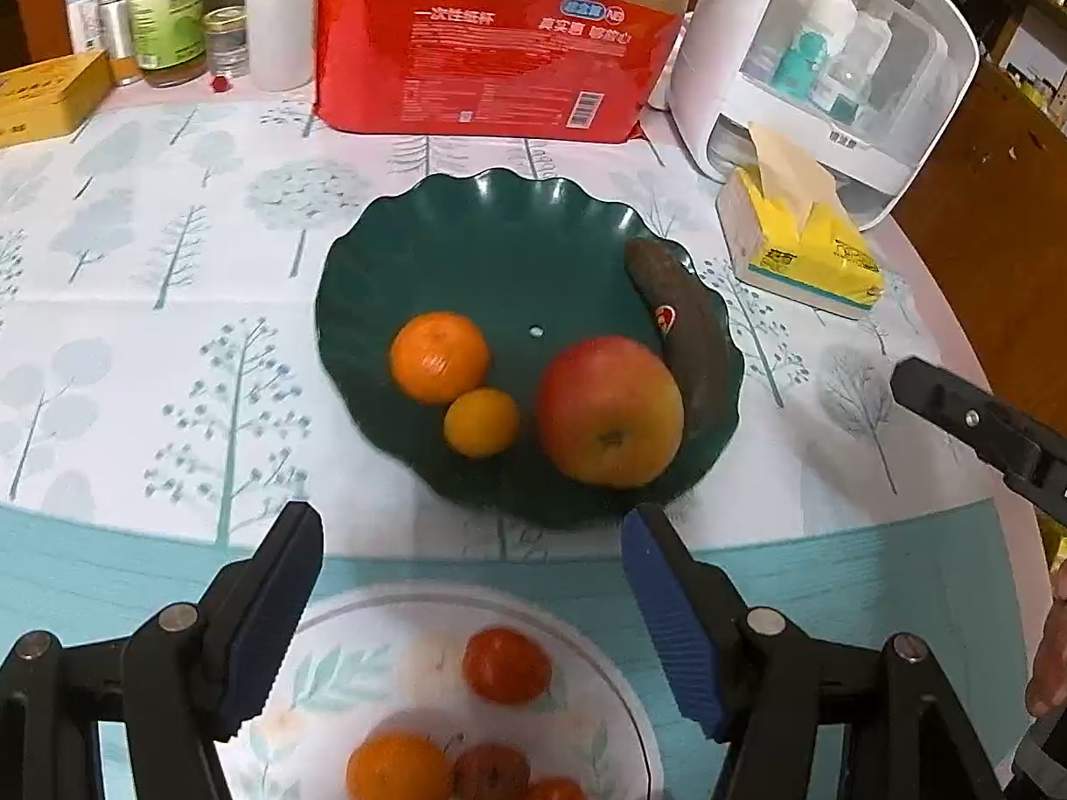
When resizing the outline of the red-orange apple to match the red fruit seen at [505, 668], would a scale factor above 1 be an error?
yes
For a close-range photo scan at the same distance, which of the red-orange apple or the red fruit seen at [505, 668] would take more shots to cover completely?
the red-orange apple
